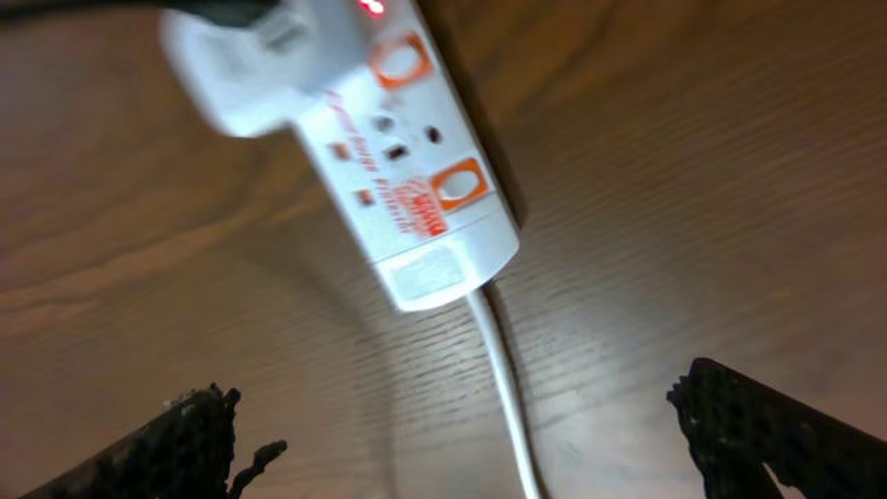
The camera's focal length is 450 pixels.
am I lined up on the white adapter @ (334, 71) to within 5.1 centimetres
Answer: no
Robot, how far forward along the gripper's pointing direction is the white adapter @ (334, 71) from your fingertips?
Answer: about 0.090 metres
